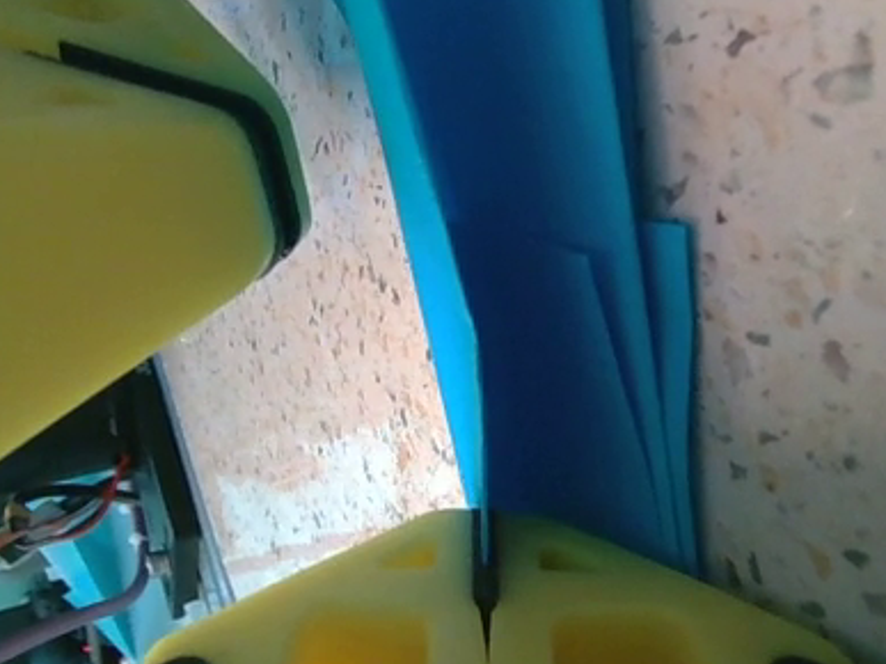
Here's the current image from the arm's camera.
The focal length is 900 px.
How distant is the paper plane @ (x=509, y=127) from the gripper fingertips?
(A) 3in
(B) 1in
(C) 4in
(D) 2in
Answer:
(D)
